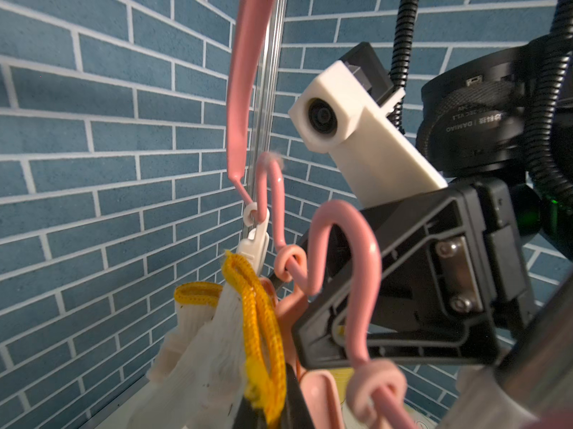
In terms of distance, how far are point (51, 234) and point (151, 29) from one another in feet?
0.922

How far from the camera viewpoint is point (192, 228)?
0.495 m

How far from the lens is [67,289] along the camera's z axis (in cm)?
30.6

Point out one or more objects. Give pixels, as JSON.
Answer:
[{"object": "pink hanger", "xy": [242, 93]}]

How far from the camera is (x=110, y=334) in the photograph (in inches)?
15.14

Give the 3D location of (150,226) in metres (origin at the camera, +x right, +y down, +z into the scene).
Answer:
(-0.238, 0.021, 0.402)

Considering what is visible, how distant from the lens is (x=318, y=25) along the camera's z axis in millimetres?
499

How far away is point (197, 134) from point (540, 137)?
0.436m

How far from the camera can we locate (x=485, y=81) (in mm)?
140

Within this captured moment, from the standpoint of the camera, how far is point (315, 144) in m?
0.120

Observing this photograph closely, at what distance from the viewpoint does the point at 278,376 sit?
0.232 ft

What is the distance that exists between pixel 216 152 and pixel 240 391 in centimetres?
46.0

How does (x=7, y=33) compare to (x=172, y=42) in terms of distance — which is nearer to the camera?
(x=7, y=33)

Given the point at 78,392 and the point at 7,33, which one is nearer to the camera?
the point at 7,33

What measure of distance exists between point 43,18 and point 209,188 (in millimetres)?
313

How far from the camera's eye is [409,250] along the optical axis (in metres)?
0.100

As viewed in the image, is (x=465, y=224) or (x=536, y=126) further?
(x=536, y=126)

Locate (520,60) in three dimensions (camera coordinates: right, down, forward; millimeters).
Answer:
(114, -71, 132)
